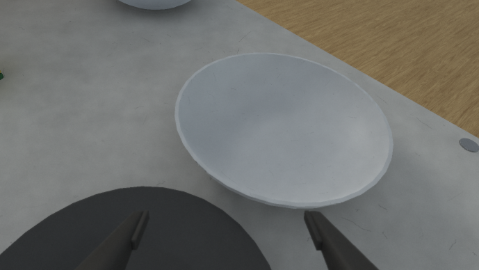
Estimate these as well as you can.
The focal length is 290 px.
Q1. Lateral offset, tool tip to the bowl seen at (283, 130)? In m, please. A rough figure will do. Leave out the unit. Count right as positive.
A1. 0.06

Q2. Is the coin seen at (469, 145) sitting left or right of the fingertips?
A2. right

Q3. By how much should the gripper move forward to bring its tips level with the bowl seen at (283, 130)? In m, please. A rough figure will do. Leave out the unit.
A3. 0.17

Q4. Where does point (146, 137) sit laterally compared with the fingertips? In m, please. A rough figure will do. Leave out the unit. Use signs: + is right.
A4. -0.08

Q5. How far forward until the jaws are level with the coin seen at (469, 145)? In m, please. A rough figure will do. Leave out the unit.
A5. 0.17

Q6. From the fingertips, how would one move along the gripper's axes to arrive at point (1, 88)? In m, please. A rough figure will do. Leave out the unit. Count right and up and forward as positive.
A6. -0.25, 0.02, 0.20

